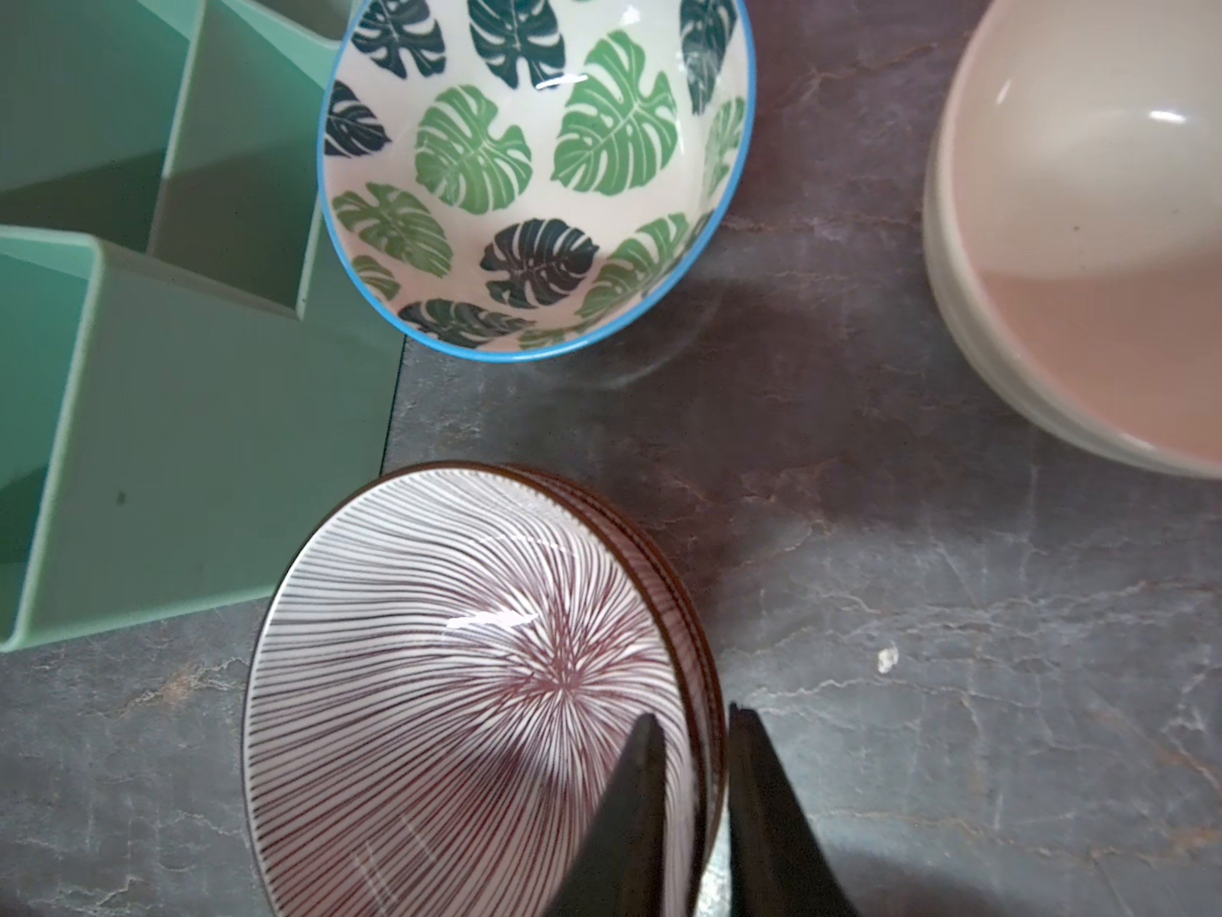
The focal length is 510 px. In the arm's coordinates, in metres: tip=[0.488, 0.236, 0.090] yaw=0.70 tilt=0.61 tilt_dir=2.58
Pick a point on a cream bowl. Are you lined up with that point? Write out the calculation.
Cream bowl: pixel (1179, 202)
Going straight down, the gripper lands at: (690, 742)
Offset right in the image ~ 0.126 m
Offset up in the image ~ 0.121 m
Image right, in the arm's axes = (cos(yaw), sin(yaw)) = (cos(0.70), sin(0.70)) = (0.765, 0.644)
Image up, in the arm's axes = (-sin(yaw), cos(yaw)) = (-0.644, 0.765)
Move = offset right * image right + offset up * image up = 0.126 * (0.765, 0.644) + 0.121 * (-0.644, 0.765) = (0.018, 0.174) m
New position = tip + move = (0.488, 0.236) + (0.018, 0.174) = (0.506, 0.410) m
Distance to move = sqrt(0.018**2 + 0.174**2) = 0.175 m
Lined up (within 0.02 m)? 0.175 >= 0.02, so no
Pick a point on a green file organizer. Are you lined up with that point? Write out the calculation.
Green file organizer: pixel (181, 354)
Going straight down, the gripper lands at: (690, 742)
Offset right in the image ~ -0.128 m
Offset up in the image ~ 0.074 m
Image right, in the arm's axes = (cos(yaw), sin(yaw)) = (cos(0.70), sin(0.70)) = (0.765, 0.644)
Image up, in the arm's axes = (-sin(yaw), cos(yaw)) = (-0.644, 0.765)
Move = offset right * image right + offset up * image up = -0.128 * (0.765, 0.644) + 0.074 * (-0.644, 0.765) = (-0.146, -0.026) m
New position = tip + move = (0.488, 0.236) + (-0.146, -0.026) = (0.342, 0.210) m
Distance to move = sqrt((-0.146)**2 + (-0.026)**2) = 0.148 m
Lined up (within 0.02 m)? 0.148 >= 0.02, so no
